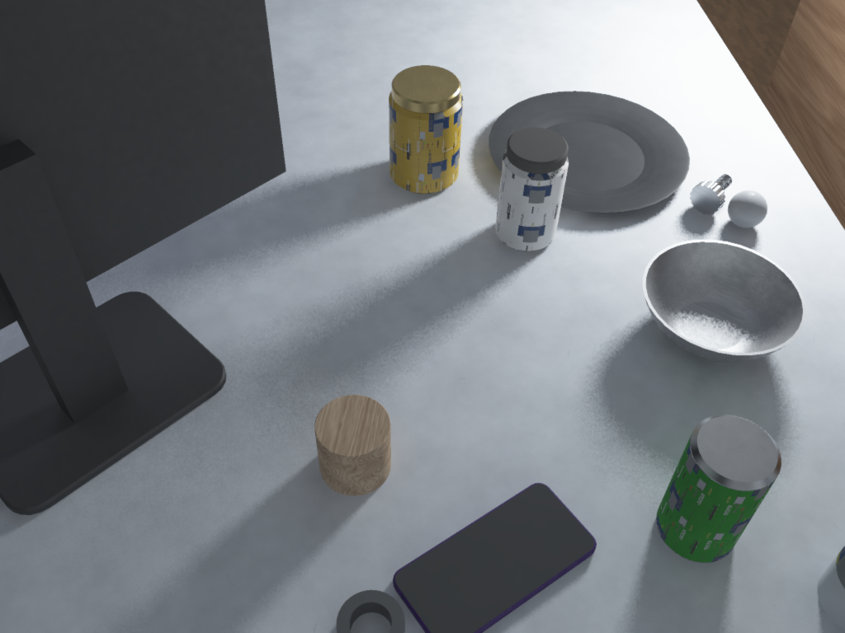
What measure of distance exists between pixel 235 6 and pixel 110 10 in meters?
0.108

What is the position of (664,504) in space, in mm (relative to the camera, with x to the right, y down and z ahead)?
(197, 153, 690)

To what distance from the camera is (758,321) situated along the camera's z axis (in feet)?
2.829

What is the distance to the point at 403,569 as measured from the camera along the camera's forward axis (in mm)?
677

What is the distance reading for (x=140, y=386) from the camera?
2.598 feet

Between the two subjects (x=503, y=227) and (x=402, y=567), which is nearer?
(x=402, y=567)

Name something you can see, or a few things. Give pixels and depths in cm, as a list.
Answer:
- bowl [723, 300]: 88.8 cm
- bolt [710, 194]: 96.6 cm

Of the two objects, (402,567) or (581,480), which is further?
(581,480)

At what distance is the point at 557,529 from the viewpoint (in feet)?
2.306

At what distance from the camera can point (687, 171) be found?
3.332 ft

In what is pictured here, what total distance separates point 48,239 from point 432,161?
454mm

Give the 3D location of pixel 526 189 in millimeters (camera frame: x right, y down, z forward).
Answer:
(107, -130, 871)

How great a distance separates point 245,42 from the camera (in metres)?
0.701

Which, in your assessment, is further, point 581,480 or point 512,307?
point 512,307

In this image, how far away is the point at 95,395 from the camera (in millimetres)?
760

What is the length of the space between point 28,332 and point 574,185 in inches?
24.55

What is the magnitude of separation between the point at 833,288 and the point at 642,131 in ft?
1.021

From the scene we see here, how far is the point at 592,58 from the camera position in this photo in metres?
1.212
